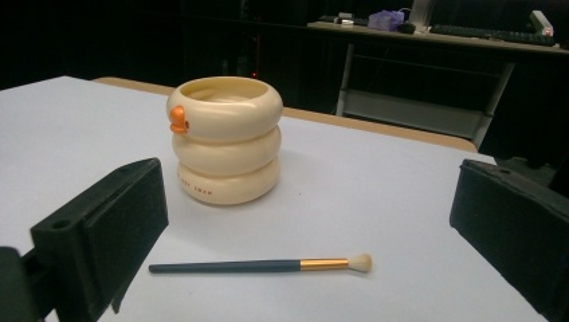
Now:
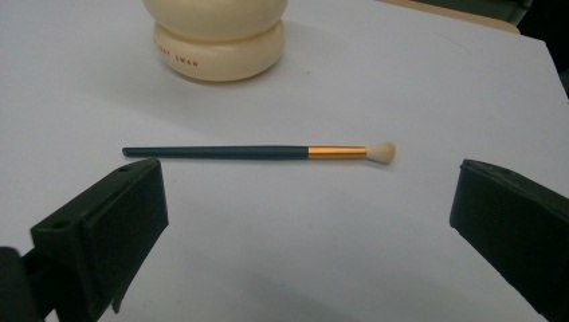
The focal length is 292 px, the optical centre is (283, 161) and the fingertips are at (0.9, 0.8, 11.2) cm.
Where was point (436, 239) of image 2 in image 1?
out of view
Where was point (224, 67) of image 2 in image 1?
[232, 194]
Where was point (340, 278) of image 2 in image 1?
out of view
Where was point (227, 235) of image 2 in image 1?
out of view
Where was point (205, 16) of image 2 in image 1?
[220, 160]
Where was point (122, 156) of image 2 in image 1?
[148, 272]
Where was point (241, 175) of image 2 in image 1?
[245, 286]
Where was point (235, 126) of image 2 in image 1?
[240, 243]
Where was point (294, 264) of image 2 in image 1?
out of view
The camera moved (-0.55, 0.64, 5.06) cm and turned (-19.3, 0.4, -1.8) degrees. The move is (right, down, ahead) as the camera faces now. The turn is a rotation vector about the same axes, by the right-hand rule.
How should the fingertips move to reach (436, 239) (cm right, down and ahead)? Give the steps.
Match in image 1: out of view, so can't triangulate
Depth ≈ 14.8 cm
Right of the camera = (x − centre x) × depth / focal length = (436 − 283) × 14.8 / 292 = 7.8 cm
Down from the camera = (y − centre y) × depth / focal length = (239 − 161) × 14.8 / 292 = 4.0 cm
Offset = (right, down, depth) − fingertips = (7.8, 4.0, 14.8) − (0.9, 0.8, 11.2) = (6.9, 3.2, 3.6) cm
Is that point where the fingertips would close? no
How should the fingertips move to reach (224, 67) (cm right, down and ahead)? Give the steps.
Match in image 1: (232, 194)
Lens distortion: small
With the camera's turn undone = (232, 194) rotated by (19.3, -0.4, 1.8) degrees = (229, 93)
Shift in y = 93 − 67 = 26 px
Pixels from centre = 93 − 161 = -68 px
Depth = (focal length × move down − pixels from centre × move ahead) / shift = (292 × 0.64 − (-68) × 5.06) / 26 = (186.88 − (-344.08)) / 26 = 530.96 / 26 = 20.4 cm
Right of the camera = (x − centre x) × depth / focal length = (224 − 283) × 20.4 / 292 = -4.1 cm
Down from the camera = (y − centre y) × depth / focal length = (67 − 161) × 20.4 / 292 = -6.6 cm
Offset = (right, down, depth) − fingertips = (-4.1, -6.6, 20.4) − (0.9, 0.8, 11.2) = (-5.0, -7.4, 9.2) cm
Is that point where the fingertips would close? no
